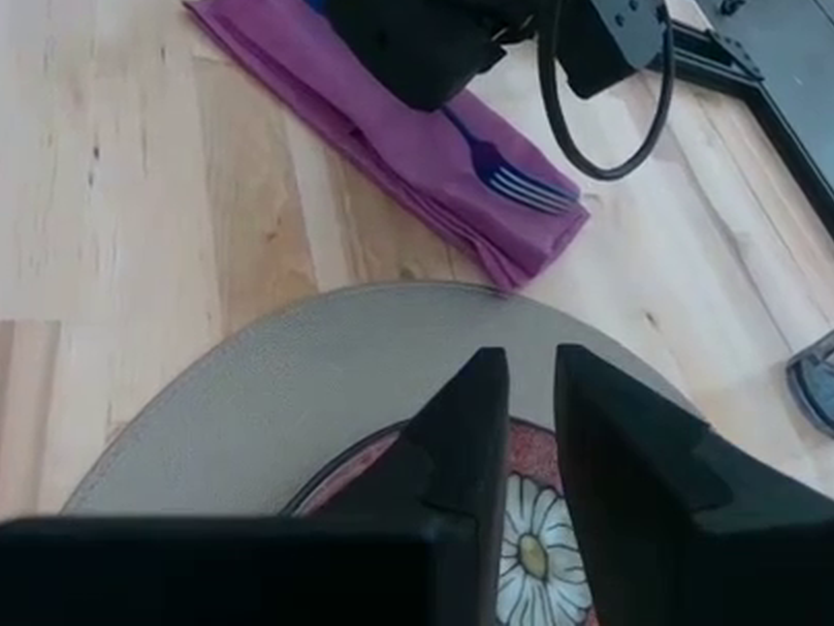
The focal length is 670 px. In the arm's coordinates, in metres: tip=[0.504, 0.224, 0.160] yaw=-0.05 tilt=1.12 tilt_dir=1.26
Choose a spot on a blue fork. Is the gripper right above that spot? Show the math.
Blue fork: pixel (506, 180)
Spot straight below the gripper: (263, 594)
Offset right in the image ≈ 0.096 m
Offset up in the image ≈ 0.230 m
Image right, in the arm's axes = (cos(yaw), sin(yaw)) = (cos(-0.05), sin(-0.05)) = (0.999, -0.050)
Image up, in the arm's axes = (-sin(yaw), cos(yaw)) = (0.050, 0.999)
Move = offset right × image right + offset up × image up = 0.096 × (0.999, -0.050) + 0.230 × (0.050, 0.999) = (0.107, 0.225) m
New position = tip + move = (0.504, 0.224) + (0.107, 0.225) = (0.611, 0.449) m
Length of the move = √(0.107² + 0.225²) = 0.249 m
Lined up (within 0.02 m)? 0.249 ≥ 0.02, so no
